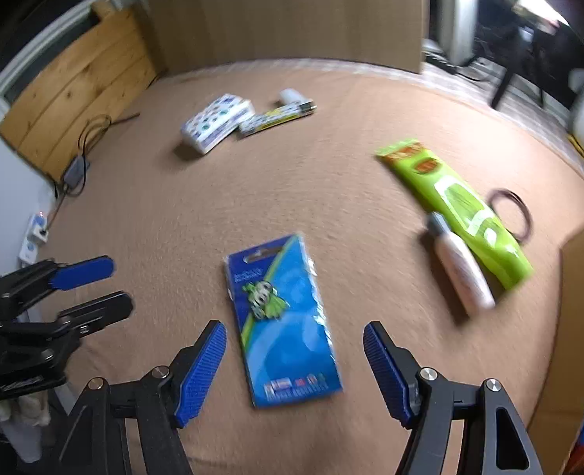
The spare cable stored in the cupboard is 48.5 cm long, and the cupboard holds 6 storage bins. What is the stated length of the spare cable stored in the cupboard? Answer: 48.5 cm
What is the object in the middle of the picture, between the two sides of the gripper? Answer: It is a flat, rectangular blue packet with a small green figure printed on it.
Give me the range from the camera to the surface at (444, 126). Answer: Approx. 20.6 cm
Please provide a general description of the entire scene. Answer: Several small packets and other items are spread out on a brown tabletop, with a blue packet near the centre and a green one towards the right. Black mechanical parts with blue tips reach in from the left and the bottom of the view. Cables and stand legs are visible in the background.
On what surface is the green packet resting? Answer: On the brown tabletop.
